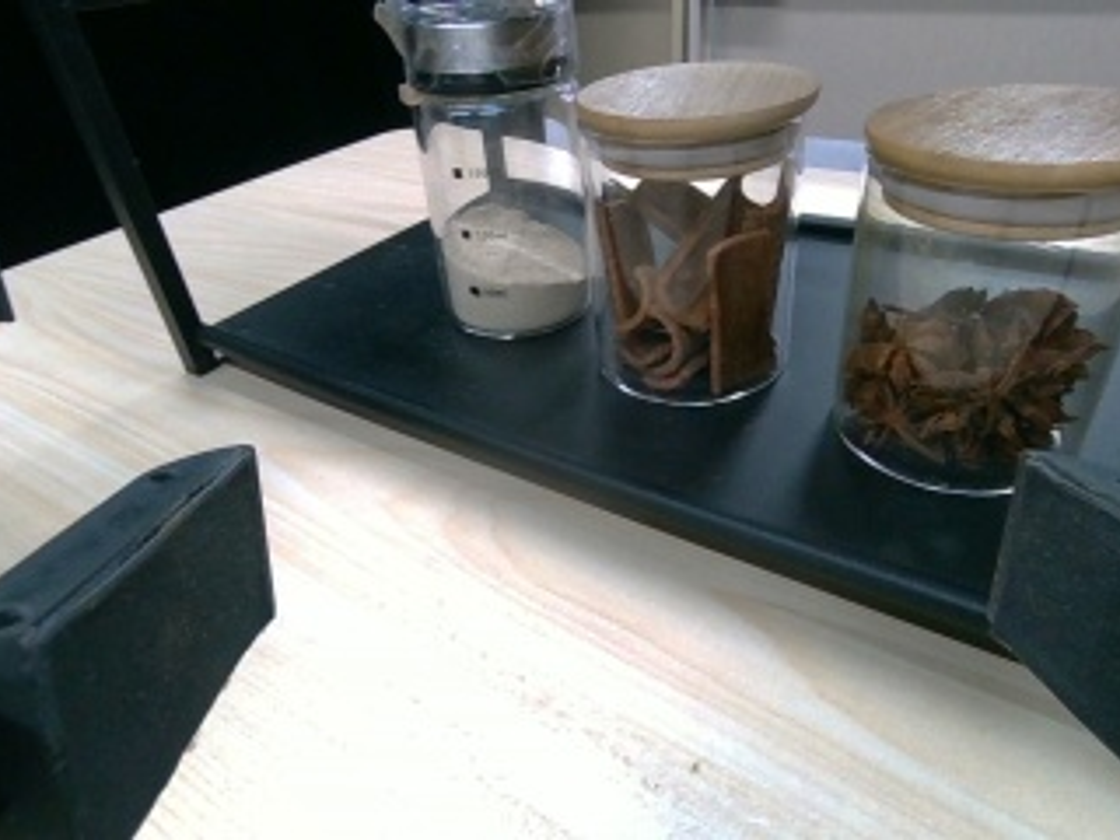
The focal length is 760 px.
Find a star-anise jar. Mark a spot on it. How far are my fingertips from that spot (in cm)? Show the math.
Where the fingertips would meet: pixel (615, 464), depth ≈ 11.2 cm
Star-anise jar: pixel (1023, 173), depth ≈ 14.7 cm
Ahead = object depth - fingertip depth = 14.7 - 11.2 = 3.5 cm
Right of the fingertips ≈ 8.2 cm
Down from the fingertips ≈ -5.5 cm
Distance = √(ahead² + right² + down²) = √(3.5² + 8.2² + (-5.5)²) = 10.5 cm
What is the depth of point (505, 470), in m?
0.23
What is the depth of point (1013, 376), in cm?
17.5
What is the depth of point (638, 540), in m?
0.21
